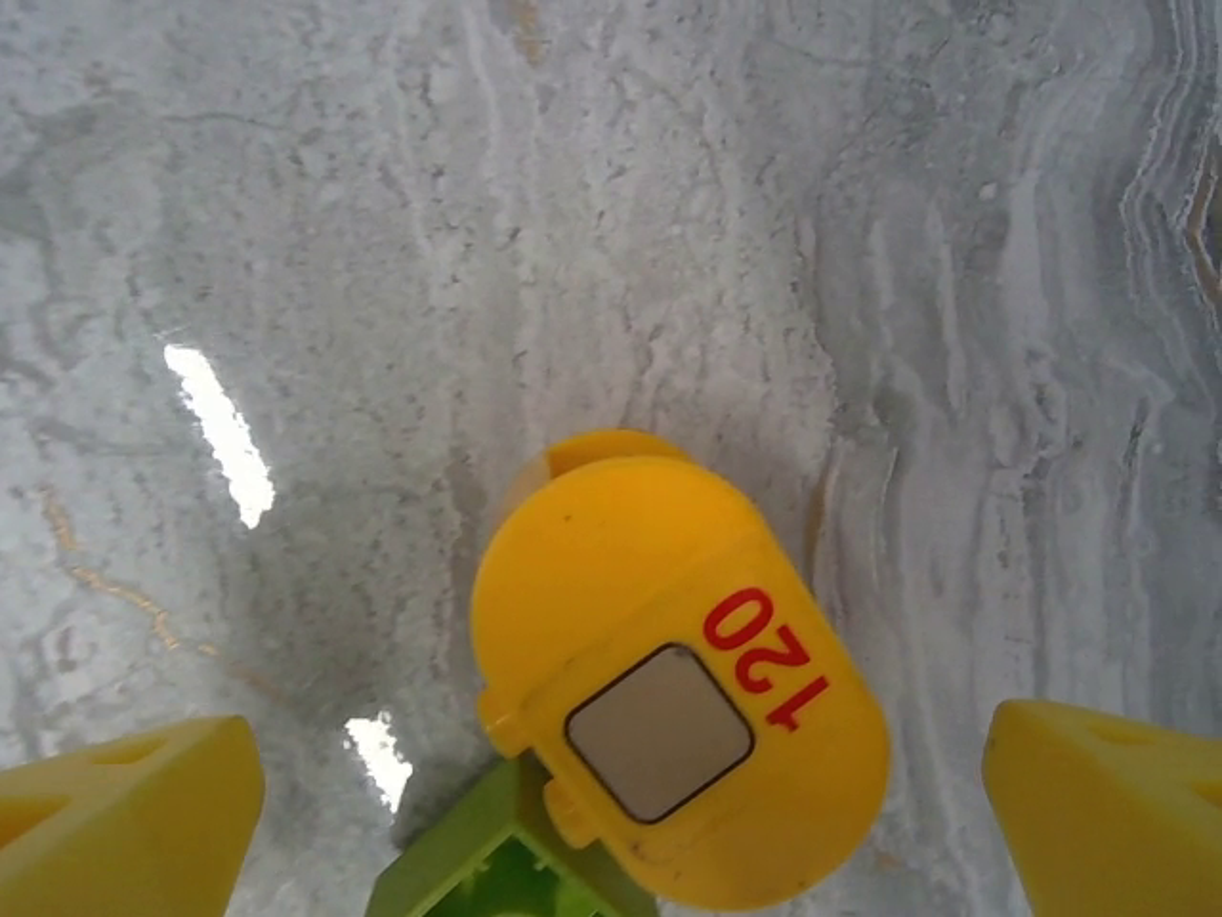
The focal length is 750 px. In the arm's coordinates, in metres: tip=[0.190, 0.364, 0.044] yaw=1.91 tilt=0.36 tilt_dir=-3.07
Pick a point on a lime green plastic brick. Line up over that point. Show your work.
Lime green plastic brick: at (487, 870)
Going straight down, the gripper lands at: (622, 741)
Error right in the image ≈ -0.018 m
Error up in the image ≈ -0.024 m
Image right, in the arm's axes = (cos(yaw), sin(yaw)) = (cos(1.91), sin(1.91)) = (-0.333, 0.943)
Image up, in the arm's axes = (-sin(yaw), cos(yaw)) = (-0.943, -0.333)
Move = error right × image right + error up × image up = -0.018 × (-0.333, 0.943) + (-0.024) × (-0.943, -0.333) = (0.029, -0.009) m
Target = tip + move = (0.190, 0.364) + (0.029, -0.009) = (0.219, 0.355) m
Length of the move = √(0.029² + (-0.009)²) = 0.030 m
Lined up already (within 0.02 m)? 0.030 ≥ 0.02, so no
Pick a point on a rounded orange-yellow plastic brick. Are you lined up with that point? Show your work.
Rounded orange-yellow plastic brick: at (669, 669)
Going straight down, the gripper lands at: (622, 741)
Error right in the image ≈ 0.006 m
Error up in the image ≈ 0.011 m
Image right, in the arm's axes = (cos(yaw), sin(yaw)) = (cos(1.91), sin(1.91)) = (-0.333, 0.943)
Image up, in the arm's axes = (-sin(yaw), cos(yaw)) = (-0.943, -0.333)
Move = error right × image right + error up × image up = 0.006 × (-0.333, 0.943) + 0.011 × (-0.943, -0.333) = (-0.012, 0.002) m
Target = tip + move = (0.190, 0.364) + (-0.012, 0.002) = (0.178, 0.366) m
Length of the move = √((-0.012)² + 0.002²) = 0.012 m
Lined up (within 0.02 m)? 0.012 < 0.02, so yes
